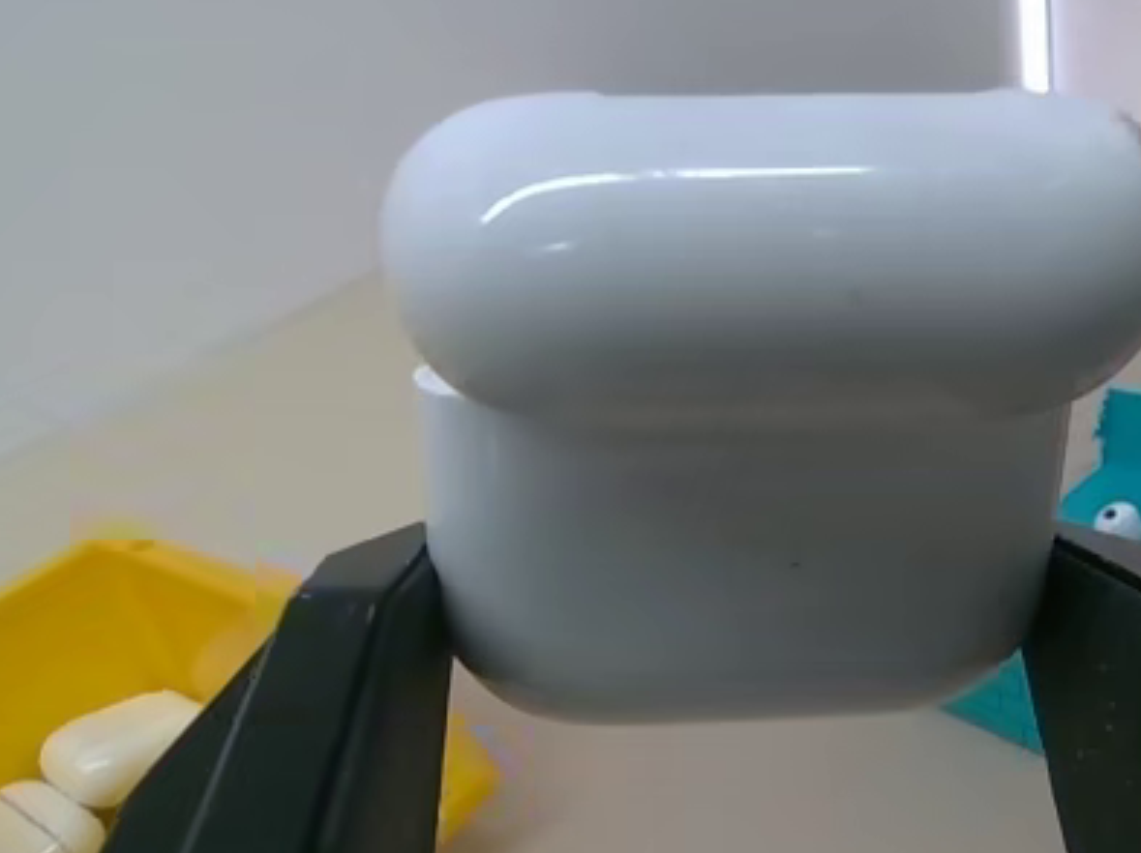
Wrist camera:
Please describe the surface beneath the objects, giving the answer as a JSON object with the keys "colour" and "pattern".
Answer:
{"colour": "beige", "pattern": "plain"}
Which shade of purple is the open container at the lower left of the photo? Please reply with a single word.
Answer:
Yellow
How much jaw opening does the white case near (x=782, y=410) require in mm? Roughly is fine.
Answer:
45 millimetres
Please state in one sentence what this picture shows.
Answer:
A glossy white object with a rounded top is held between two dark gripper fingers, with a yellow container holding pale rounded items at the lower left and a teal object with a googly eye at the right.
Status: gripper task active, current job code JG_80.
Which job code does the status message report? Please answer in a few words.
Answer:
Job code JG_80
